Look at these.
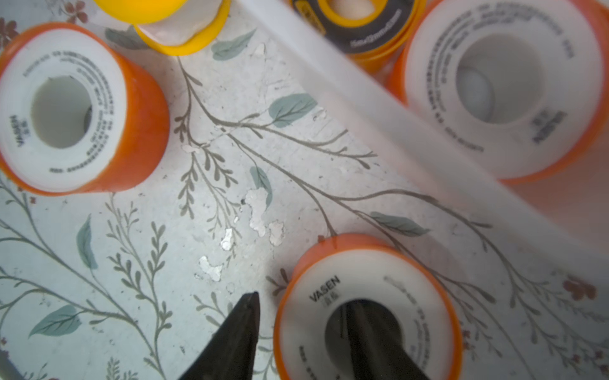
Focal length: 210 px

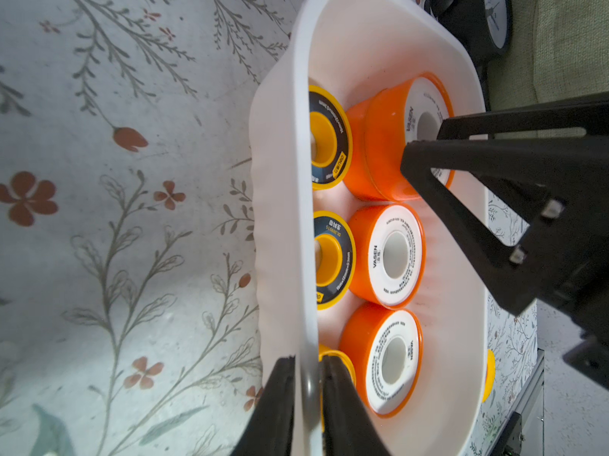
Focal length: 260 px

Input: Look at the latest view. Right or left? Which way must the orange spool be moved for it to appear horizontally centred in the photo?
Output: left
